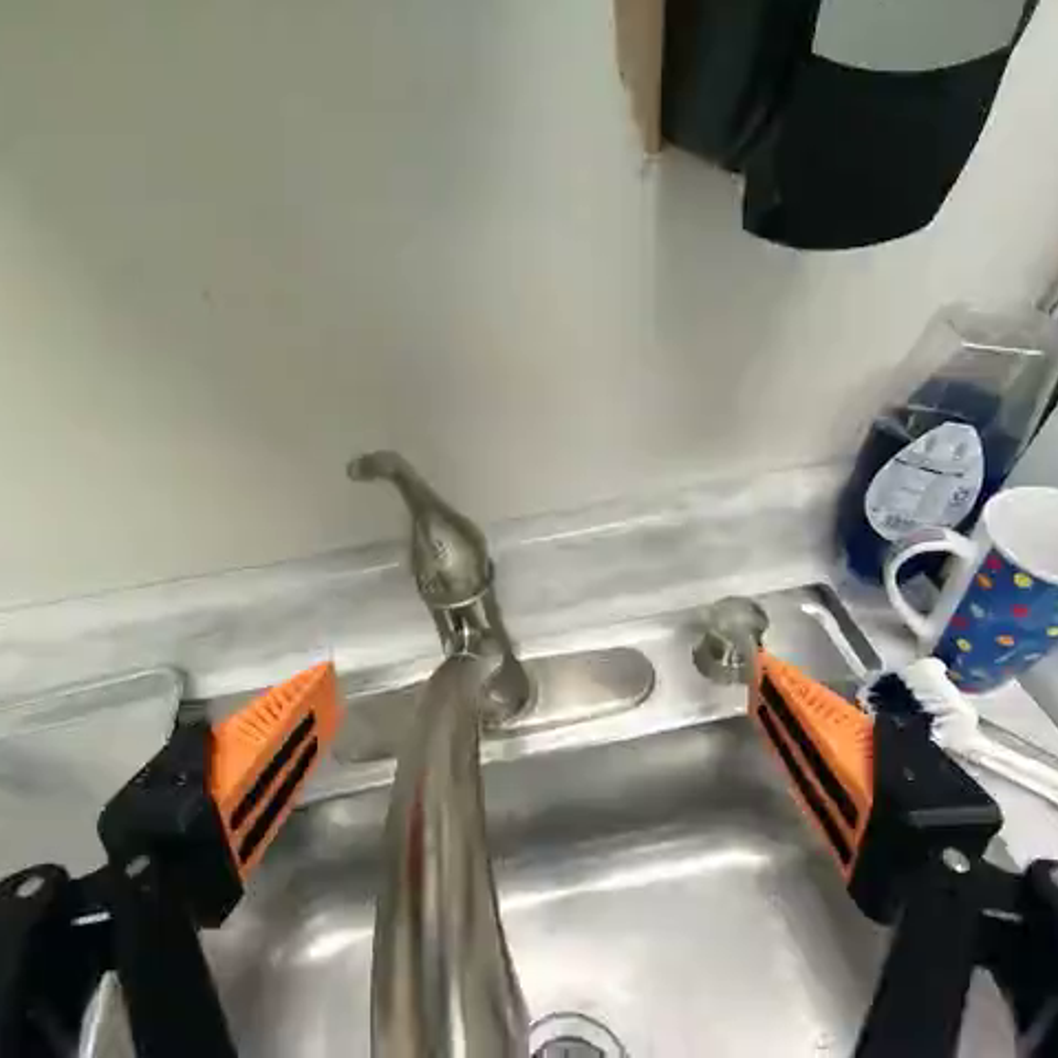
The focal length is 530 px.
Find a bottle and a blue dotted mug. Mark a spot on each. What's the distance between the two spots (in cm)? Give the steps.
Bottle: at (977, 375), depth ≈ 31.1 cm
Blue dotted mug: at (1045, 560), depth ≈ 31.0 cm
Offset in the image plane ≈ 11.9 cm
Depth offset = 31.1 − 31.0 = 0.1 cm
Distance = √(offset in the image plane² + depth offset²) = √(11.9² + 0.1²) = 11.9 cm
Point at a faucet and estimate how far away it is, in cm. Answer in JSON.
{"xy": [448, 1001], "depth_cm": 15.7}
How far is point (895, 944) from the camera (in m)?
0.089
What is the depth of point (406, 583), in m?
0.435
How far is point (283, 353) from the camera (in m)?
0.309
